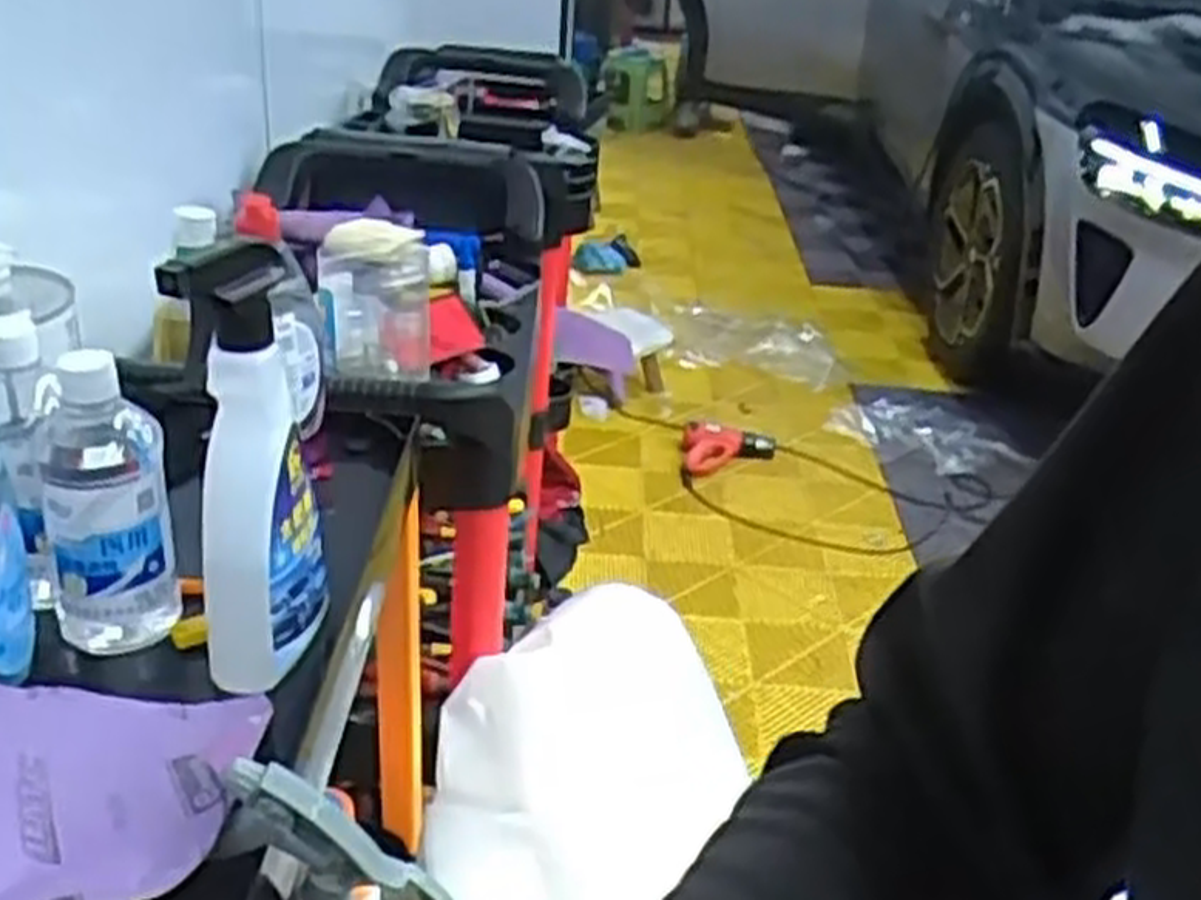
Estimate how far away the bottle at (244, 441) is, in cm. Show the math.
Endpoints: (216, 246), (276, 687)
True size ≈ 24.7 cm
Size in the image = √((276 − 216)² + (687 − 246)²) = 445 px
Focal length ≈ 1220 px
Distance from the camera = focal length × true size / size in the image = 1220 × 24.7 / 445 = 67.7 cm
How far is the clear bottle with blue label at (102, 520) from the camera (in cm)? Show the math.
Endpoints: (87, 348), (121, 656)
True size ≈ 18.0 cm
Size in the image = √((121 − 87)² + (656 − 348)²) = 310 px
Distance from the camera = focal length × true size / size in the image = 1220 × 18.0 / 310 = 70.8 cm
